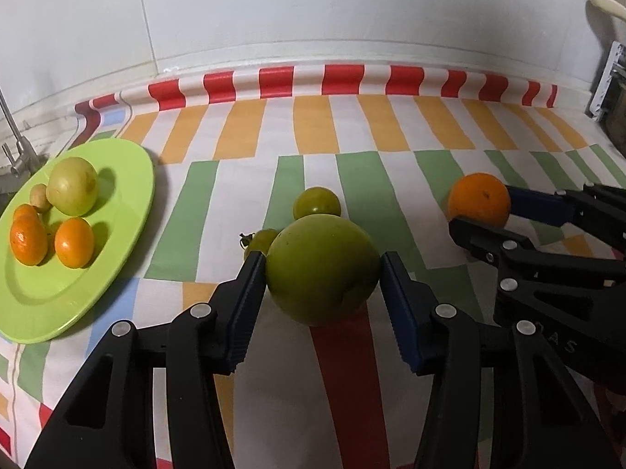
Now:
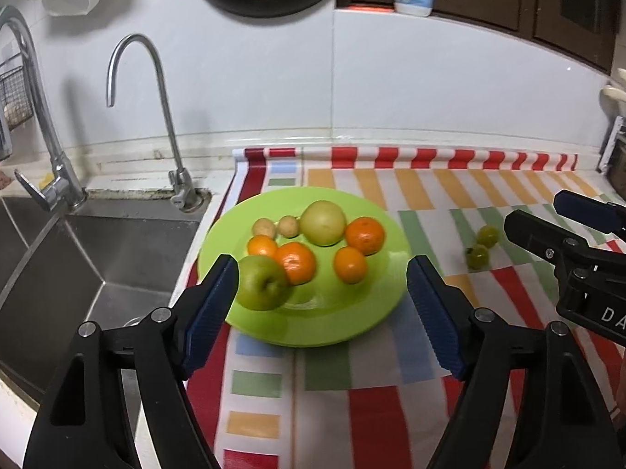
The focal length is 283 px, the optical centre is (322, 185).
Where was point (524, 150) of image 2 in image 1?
[461, 67]
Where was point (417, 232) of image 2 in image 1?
[199, 192]
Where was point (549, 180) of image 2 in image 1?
[509, 116]
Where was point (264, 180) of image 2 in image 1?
[90, 136]
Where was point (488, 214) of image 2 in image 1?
[357, 165]
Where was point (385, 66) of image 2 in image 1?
out of view
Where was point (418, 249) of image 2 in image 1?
[180, 227]
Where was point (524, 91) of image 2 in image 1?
out of view
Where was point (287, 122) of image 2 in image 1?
[111, 65]
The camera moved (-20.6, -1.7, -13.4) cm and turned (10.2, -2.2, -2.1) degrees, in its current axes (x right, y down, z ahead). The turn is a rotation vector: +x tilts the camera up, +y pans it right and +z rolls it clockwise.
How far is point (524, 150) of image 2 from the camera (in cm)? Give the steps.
Match in image 1: (461, 67)
Lens distortion: too large to triangulate
Depth ≈ 45.4 cm
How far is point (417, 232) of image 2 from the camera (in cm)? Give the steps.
Match in image 1: (199, 192)
Lens distortion: too large to triangulate
Depth ≈ 33.3 cm
